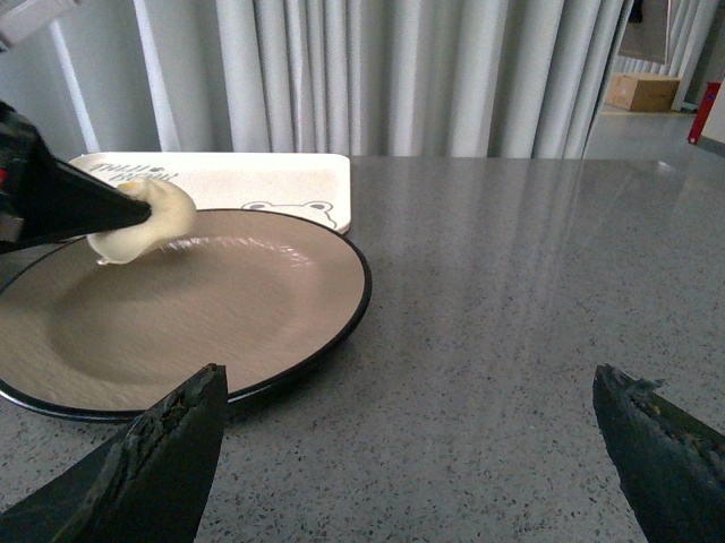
**Question:** Would the gripper still be short of the round taupe-beige plate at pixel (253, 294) after advancing 88 mm in the direction it points? (yes/no)
**Answer:** yes

**Question:** How far do the fingertips need to slide left or right to match up with the round taupe-beige plate, in mm?
**Answer:** left 89

**Question:** Along the gripper's pointing direction, how far is the fingertip plane from the small white pleated steamed bun, in mm?
**Answer:** 216

**Question:** Say whether the arm needs to shift left or right to align with the small white pleated steamed bun.
**Answer:** left

